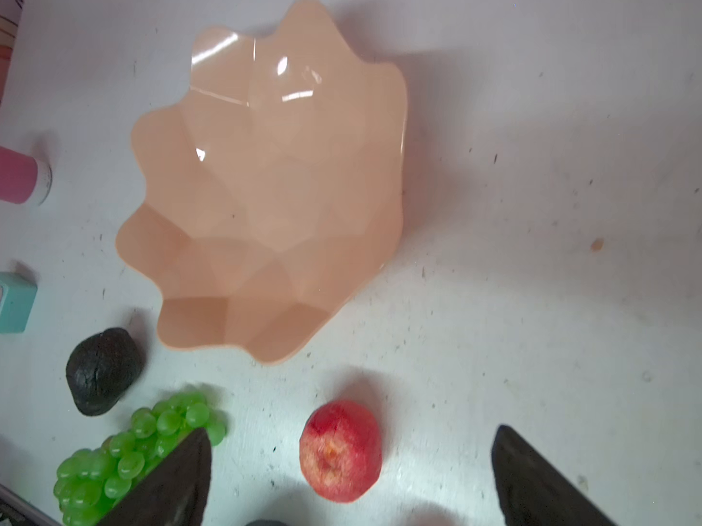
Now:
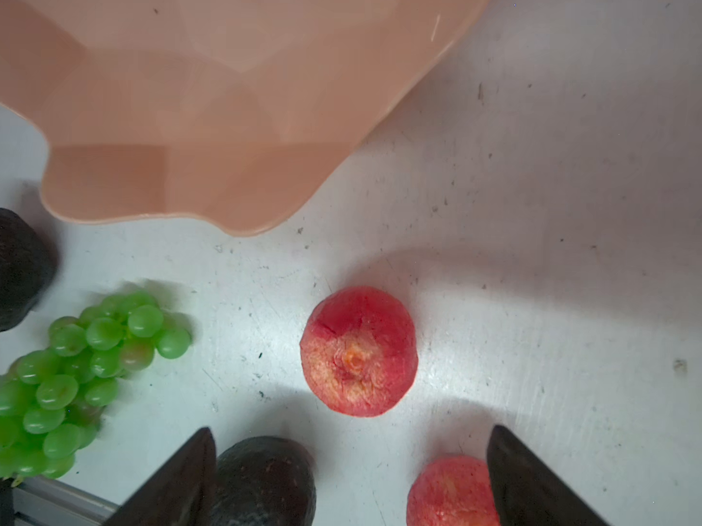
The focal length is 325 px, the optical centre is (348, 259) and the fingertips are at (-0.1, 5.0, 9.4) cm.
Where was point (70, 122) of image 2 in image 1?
[177, 283]
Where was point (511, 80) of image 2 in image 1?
[442, 267]
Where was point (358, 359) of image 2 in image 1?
[334, 453]
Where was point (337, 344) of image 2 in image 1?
[321, 440]
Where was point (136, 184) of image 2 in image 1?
[208, 324]
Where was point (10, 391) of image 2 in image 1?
[102, 461]
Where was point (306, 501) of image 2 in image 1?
out of view
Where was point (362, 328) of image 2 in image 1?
[337, 429]
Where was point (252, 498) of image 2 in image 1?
out of view
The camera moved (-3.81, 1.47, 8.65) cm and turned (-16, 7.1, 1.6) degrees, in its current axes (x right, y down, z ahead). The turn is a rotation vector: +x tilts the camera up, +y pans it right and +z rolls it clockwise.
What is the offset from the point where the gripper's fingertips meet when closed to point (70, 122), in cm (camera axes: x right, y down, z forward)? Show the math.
Match in image 1: (177, 283)
Lens distortion: small, but non-square pixels can throw off triangulation
Depth by eye ≈ 16.6 cm
Right of the camera ≈ -14.2 cm
Down from the camera ≈ -6.6 cm
From the fingertips = (right, down, depth) - fingertips = (-14.2, -6.6, 16.6) - (-0.1, 5.0, 9.4) = (-14.1, -11.6, 7.2) cm
Between the fingers? no
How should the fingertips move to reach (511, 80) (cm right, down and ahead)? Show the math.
Match in image 1: (442, 267)
Lens distortion: small
With the camera's turn undone = (442, 267) rotated by (16, -7.1, -1.6) degrees = (401, 173)
Disparity in x = 401 - 511 = -110 px
Pixels from centre = 401 - 348 = 53 px
Depth = (focal length × move right - pixels from centre × move ahead) / disparity = (325 × (-3.81) - 53 × 8.65) / (-110) = (-1238.25 - 458.45) / (-110) = -1696.7 / (-110) = 15.4 cm
Right of the camera ≈ 7.7 cm
Down from the camera ≈ -7.9 cm
From the fingertips = (right, down, depth) - fingertips = (7.7, -7.9, 15.4) - (-0.1, 5.0, 9.4) = (7.8, -12.9, 6.0) cm
Between the fingers? no
